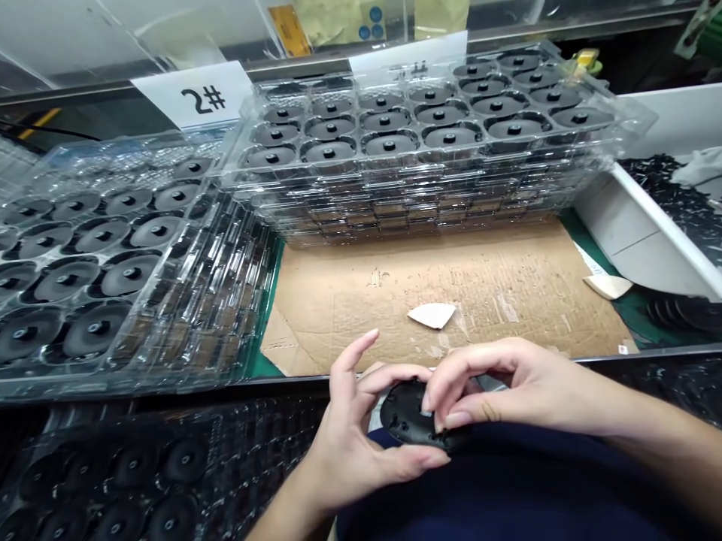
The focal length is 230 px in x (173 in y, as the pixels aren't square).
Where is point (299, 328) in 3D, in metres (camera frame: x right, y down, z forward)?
(-0.089, 0.116, 0.371)

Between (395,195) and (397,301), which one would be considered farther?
(397,301)

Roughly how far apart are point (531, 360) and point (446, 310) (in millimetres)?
195

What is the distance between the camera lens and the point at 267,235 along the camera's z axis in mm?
435

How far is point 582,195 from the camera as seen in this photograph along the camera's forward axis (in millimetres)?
325

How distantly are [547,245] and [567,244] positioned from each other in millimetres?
33

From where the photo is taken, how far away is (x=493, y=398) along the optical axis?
12.9 centimetres

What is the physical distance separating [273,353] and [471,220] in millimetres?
403

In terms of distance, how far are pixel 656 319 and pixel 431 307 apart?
294 mm

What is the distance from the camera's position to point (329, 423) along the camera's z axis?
0.518ft

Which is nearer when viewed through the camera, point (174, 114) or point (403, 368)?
point (403, 368)

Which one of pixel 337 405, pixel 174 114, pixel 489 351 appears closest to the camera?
pixel 489 351

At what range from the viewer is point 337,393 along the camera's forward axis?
163mm

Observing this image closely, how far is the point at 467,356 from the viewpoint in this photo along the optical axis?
135mm

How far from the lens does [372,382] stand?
180mm

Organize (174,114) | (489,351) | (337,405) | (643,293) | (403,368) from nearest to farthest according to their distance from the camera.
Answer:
1. (489,351)
2. (337,405)
3. (403,368)
4. (643,293)
5. (174,114)

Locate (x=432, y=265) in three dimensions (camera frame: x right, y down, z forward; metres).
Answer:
(0.120, -0.012, 0.372)

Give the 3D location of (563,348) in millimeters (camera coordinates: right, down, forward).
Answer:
(269, 137, 270)

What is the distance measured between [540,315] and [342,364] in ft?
0.969

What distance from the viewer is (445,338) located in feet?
1.024

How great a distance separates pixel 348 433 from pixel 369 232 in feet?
1.098

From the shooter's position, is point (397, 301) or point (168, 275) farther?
point (397, 301)

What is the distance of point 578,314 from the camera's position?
282mm
